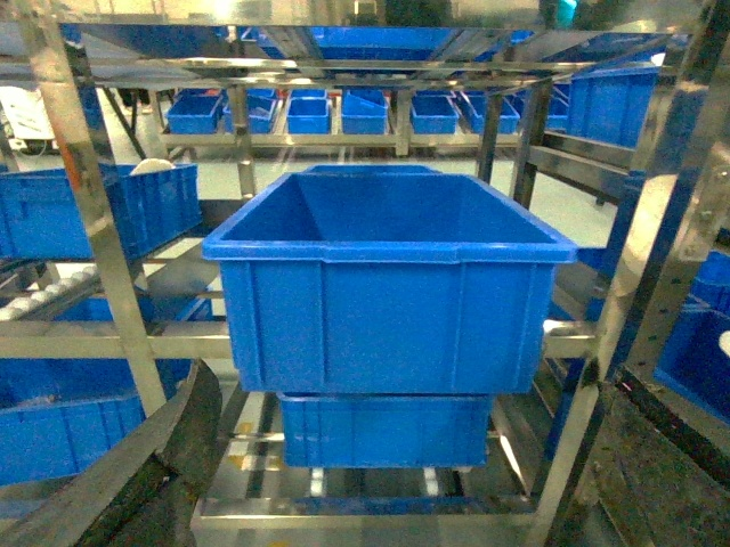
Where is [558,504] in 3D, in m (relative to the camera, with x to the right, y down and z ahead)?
(0.367, 0.453, 0.922)

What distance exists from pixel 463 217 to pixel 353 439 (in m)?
0.489

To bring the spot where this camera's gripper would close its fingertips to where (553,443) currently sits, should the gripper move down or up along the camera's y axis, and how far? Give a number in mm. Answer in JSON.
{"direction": "down", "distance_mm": 257}

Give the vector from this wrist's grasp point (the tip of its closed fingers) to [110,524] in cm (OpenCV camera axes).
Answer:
(-4.6, 1.1, -3.7)

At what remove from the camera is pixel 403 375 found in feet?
1.589

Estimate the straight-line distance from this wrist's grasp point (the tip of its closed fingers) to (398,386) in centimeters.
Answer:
40.0

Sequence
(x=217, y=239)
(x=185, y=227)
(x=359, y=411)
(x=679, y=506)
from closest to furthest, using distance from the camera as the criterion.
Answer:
(x=679, y=506) < (x=217, y=239) < (x=359, y=411) < (x=185, y=227)

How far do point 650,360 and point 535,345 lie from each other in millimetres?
363

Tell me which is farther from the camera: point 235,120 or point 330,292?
point 235,120

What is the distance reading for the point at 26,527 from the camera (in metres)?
0.060

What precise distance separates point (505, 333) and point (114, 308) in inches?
19.29

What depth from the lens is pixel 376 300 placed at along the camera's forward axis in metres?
0.444

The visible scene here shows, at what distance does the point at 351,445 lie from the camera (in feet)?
3.014

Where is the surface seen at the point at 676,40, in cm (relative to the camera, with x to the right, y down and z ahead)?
(31.4, -25.3, 47.8)

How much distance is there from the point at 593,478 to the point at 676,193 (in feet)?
1.888

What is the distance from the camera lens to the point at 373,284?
0.436 meters

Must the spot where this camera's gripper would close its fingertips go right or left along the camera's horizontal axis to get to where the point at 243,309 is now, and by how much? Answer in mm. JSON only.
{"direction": "left", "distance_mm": 139}

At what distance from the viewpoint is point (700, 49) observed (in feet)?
1.531

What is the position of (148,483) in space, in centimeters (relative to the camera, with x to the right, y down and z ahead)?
(-3.5, 3.2, 7.1)

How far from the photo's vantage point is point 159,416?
0.080m

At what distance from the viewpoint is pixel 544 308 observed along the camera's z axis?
1.502 ft

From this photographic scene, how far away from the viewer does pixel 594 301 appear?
64.4 centimetres

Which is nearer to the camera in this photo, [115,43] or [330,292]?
[330,292]

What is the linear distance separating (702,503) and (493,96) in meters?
1.228

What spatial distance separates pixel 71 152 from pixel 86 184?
3.6 cm

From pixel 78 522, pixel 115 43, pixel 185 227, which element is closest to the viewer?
pixel 78 522

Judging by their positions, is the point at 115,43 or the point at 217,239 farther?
the point at 115,43
